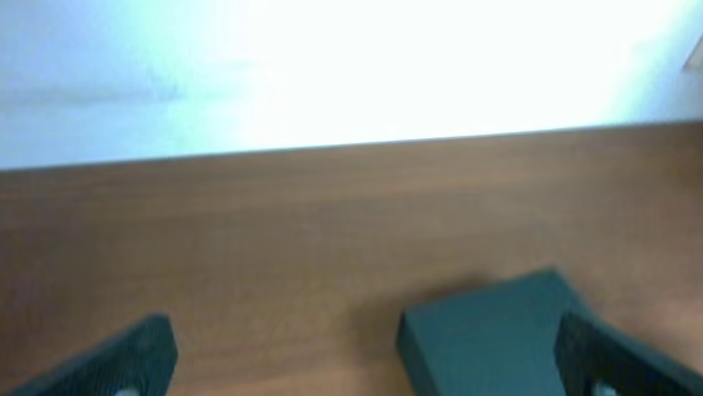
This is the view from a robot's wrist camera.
Q: Relative to the camera, is pixel <580, 157> nearer than the container seen at <492, 344>? Reply YES or NO.
A: NO
Q: Relative to the camera, is pixel <249, 242> nearer than pixel <197, 169>? Reply YES or NO.
A: YES
Q: How far off is pixel <281, 252> from whoever took this picture? [cm]
A: About 59.2 centimeters from the camera.
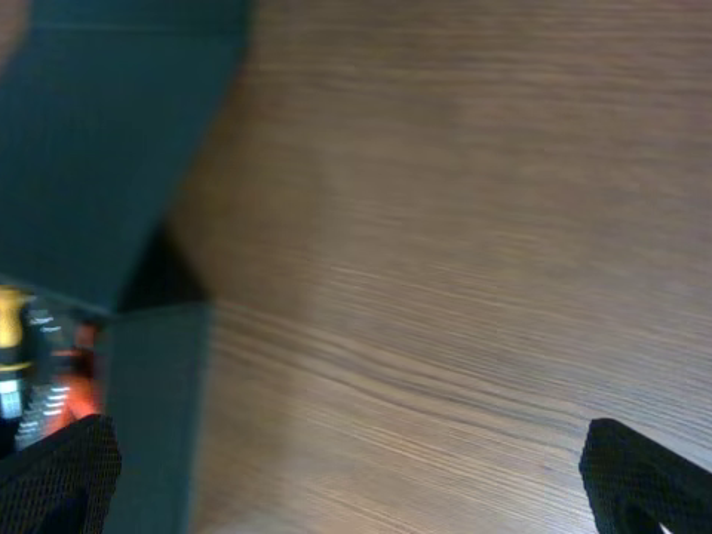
Q: Relative to the camera, is the container seen at <74, 163> nearer than the screwdriver seen at <2, 334>? Reply YES or NO.
A: YES
Q: Relative to the camera, is pixel <580, 125> nearer than pixel <150, 113>? Reply YES or NO.
A: YES
Q: How far off is pixel <700, 248> from whoever took this picture? [cm]
A: About 21.7 centimeters from the camera.
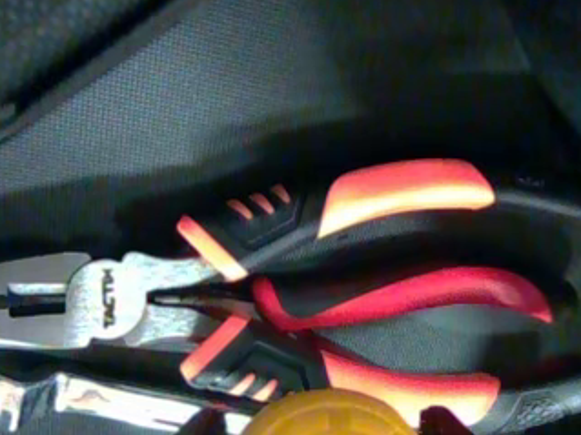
Q: How far off is the pliers seen at <345, 293> from whoever took this picture? [cm]
A: About 13.6 centimeters from the camera.
